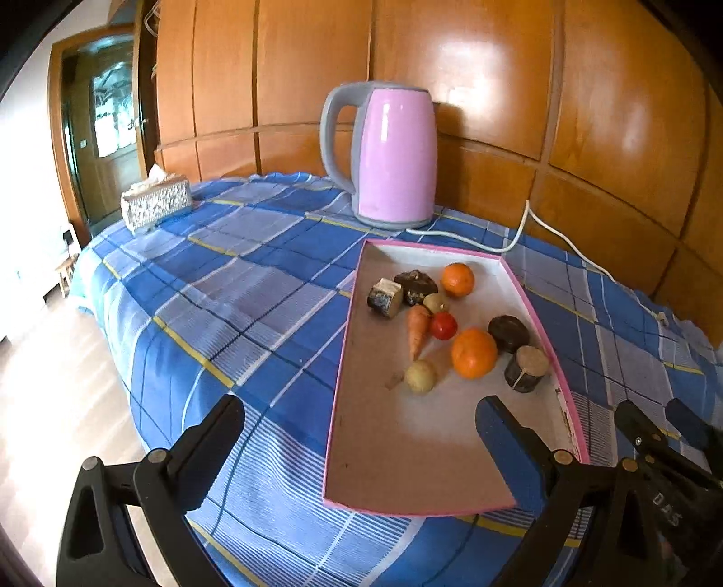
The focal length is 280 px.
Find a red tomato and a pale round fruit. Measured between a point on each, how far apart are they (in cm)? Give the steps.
Red tomato: at (443, 325), depth ≈ 23.9 cm
Pale round fruit: at (420, 376), depth ≈ 19.6 cm
Gap across the image ≈ 4.6 cm
Depth gap = 23.9 - 19.6 = 4.3 cm
Straight-line distance = √(gap across the image² + depth gap²) = √(4.6² + 4.3²) = 6.3 cm
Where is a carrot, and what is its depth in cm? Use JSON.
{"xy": [418, 328], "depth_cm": 24.1}
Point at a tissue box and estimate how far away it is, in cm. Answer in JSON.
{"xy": [156, 201], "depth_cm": 45.3}
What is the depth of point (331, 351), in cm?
23.9
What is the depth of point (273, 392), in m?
0.20
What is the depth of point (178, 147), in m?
0.85
